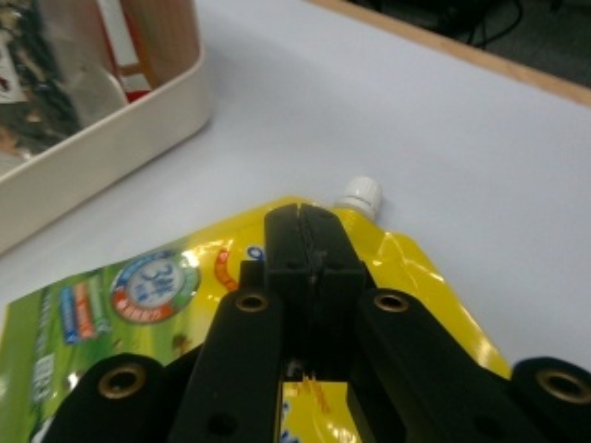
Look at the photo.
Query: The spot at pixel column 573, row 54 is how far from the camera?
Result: 1322 mm
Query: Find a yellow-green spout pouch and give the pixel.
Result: column 146, row 305
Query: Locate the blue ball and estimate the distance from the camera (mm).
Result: I don't see the blue ball anywhere in the frame.
